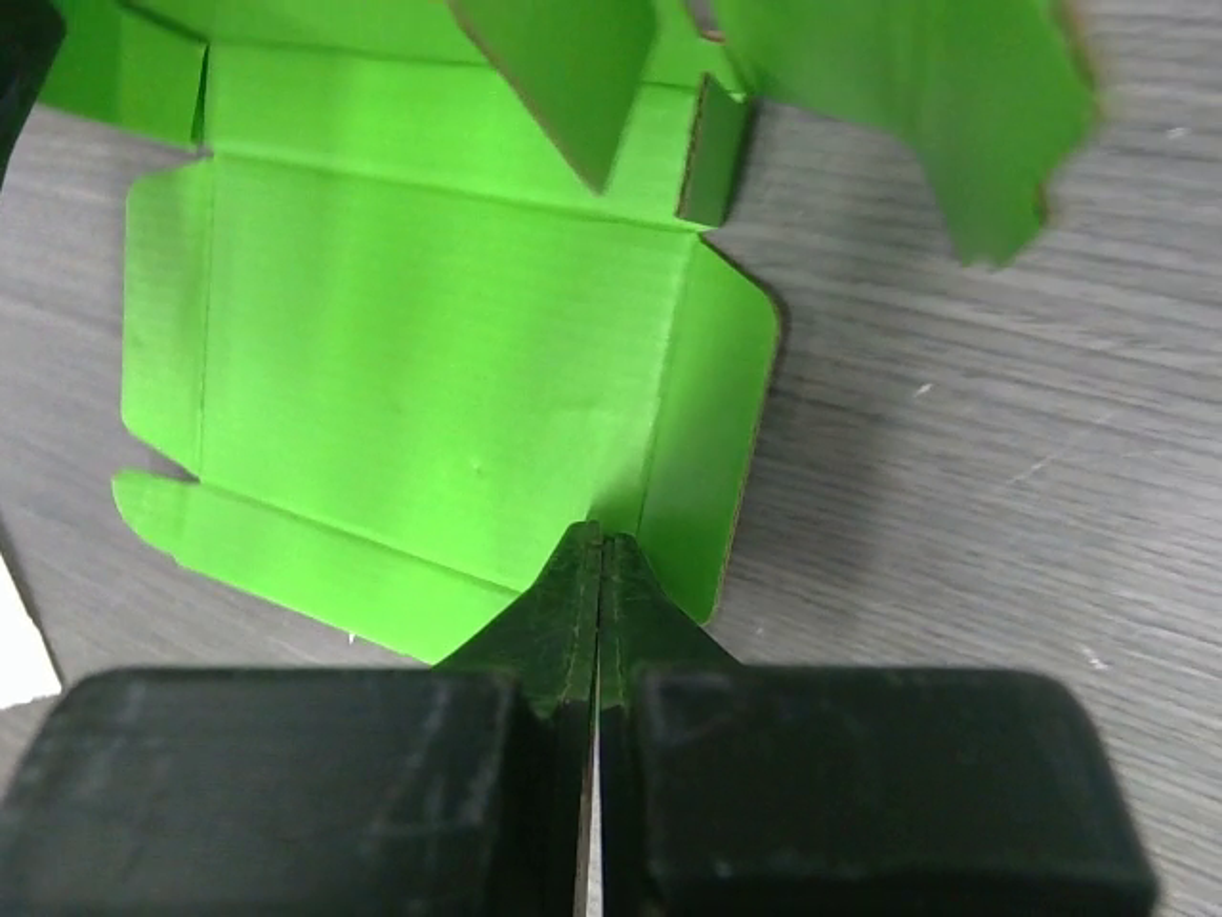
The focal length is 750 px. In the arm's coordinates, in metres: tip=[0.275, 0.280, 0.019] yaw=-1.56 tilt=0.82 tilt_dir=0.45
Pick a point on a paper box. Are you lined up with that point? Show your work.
Paper box: at (413, 352)
Spot straight below the gripper: (607, 543)
Gap right in the image ≈ -0.046 m
Gap up in the image ≈ 0.038 m
Image right, in the arm's axes = (cos(yaw), sin(yaw)) = (cos(-1.56), sin(-1.56)) = (0.011, -1.000)
Image up, in the arm's axes = (-sin(yaw), cos(yaw)) = (1.000, 0.011)
Move = gap right * image right + gap up * image up = -0.046 * (0.011, -1.000) + 0.038 * (1.000, 0.011) = (0.037, 0.046) m
Target = tip + move = (0.275, 0.280) + (0.037, 0.046) = (0.312, 0.326) m
Length of the move = sqrt(0.037^2 + 0.046^2) = 0.059 m
Lined up (within 0.02 m)? 0.059 >= 0.02, so no
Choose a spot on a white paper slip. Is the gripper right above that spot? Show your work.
White paper slip: at (27, 673)
Spot straight below the gripper: (607, 543)
Gap right in the image ≈ -0.216 m
Gap up in the image ≈ -0.072 m
Image right, in the arm's axes = (cos(yaw), sin(yaw)) = (cos(-1.56), sin(-1.56)) = (0.011, -1.000)
Image up, in the arm's axes = (-sin(yaw), cos(yaw)) = (1.000, 0.011)
Move = gap right * image right + gap up * image up = -0.216 * (0.011, -1.000) + (-0.072) * (1.000, 0.011) = (-0.074, 0.215) m
Target = tip + move = (0.275, 0.280) + (-0.074, 0.215) = (0.201, 0.495) m
Length of the move = sqrt((-0.074)^2 + 0.215^2) = 0.227 m
Lined up (within 0.02 m)? 0.227 >= 0.02, so no
